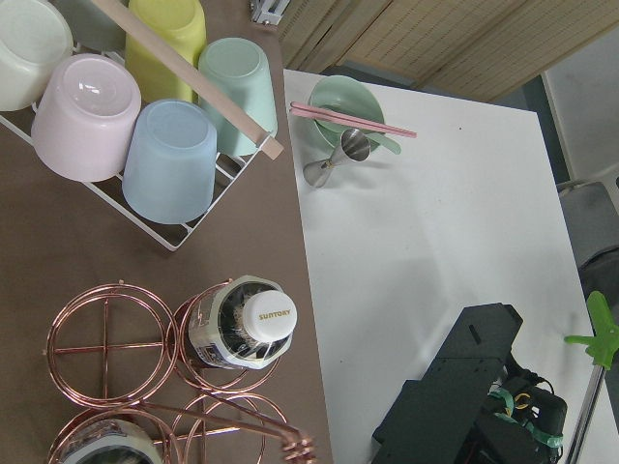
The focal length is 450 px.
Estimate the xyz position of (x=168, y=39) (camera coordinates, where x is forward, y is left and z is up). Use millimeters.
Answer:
(347, 109, 151)

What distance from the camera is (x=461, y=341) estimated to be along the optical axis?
0.66 m

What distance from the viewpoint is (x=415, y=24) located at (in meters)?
1.55

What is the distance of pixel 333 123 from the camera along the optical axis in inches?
27.40

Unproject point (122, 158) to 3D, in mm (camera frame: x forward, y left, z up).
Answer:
(358, 149, 61)

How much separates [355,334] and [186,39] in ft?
1.51

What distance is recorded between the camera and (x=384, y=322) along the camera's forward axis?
0.69 meters

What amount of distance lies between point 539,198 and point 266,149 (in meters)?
0.79

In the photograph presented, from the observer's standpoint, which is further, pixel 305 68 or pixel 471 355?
pixel 305 68

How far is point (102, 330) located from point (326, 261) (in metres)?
0.33

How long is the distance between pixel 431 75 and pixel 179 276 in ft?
5.53

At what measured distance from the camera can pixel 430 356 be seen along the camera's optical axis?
71.1 cm

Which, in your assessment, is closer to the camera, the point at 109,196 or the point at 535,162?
the point at 109,196

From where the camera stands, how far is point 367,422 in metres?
0.63

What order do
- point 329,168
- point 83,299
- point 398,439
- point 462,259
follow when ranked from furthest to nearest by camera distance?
1. point 462,259
2. point 329,168
3. point 398,439
4. point 83,299

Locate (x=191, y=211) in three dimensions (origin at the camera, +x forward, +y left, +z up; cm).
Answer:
(37.9, 10.0, 2.0)

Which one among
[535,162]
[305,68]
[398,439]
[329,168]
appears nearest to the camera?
[398,439]

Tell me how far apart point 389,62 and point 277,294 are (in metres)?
1.68

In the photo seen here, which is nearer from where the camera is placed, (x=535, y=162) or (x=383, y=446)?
(x=383, y=446)

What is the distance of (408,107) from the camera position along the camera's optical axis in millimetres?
828

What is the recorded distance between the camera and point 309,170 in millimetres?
676

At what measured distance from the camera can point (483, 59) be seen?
1.76 m

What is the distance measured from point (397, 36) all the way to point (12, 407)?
1599 mm
